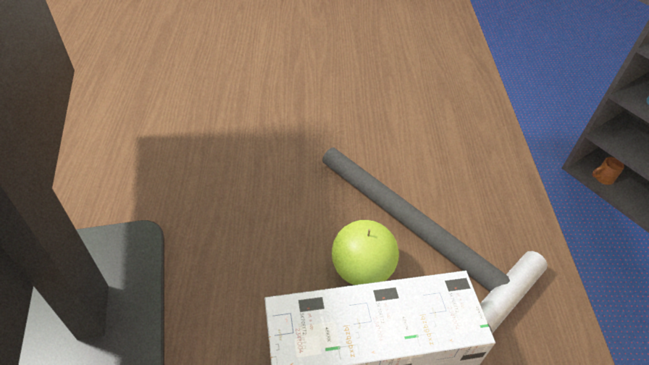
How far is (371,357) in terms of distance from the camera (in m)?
0.413

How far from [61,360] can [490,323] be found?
1.343 feet

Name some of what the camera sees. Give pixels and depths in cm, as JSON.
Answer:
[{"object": "hammer", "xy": [447, 244], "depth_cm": 54.9}]

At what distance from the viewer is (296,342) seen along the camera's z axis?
41.9cm

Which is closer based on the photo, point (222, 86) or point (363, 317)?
point (363, 317)

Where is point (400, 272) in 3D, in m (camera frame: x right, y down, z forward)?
(0.085, 0.100, 0.550)

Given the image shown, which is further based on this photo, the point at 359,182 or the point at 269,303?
the point at 359,182

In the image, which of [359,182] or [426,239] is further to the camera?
[359,182]

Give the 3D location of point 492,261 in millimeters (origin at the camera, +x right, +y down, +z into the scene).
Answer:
(191, 90, 565)

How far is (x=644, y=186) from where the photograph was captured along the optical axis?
1865mm

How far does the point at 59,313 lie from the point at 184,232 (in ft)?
0.548

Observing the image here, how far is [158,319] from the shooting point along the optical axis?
0.493m

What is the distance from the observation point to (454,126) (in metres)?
0.714

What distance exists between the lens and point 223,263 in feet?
1.801

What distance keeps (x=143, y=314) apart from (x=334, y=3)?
0.663 meters

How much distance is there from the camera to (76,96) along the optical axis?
72.4 cm

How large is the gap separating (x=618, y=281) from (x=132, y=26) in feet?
5.252

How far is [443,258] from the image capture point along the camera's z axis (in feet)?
1.852
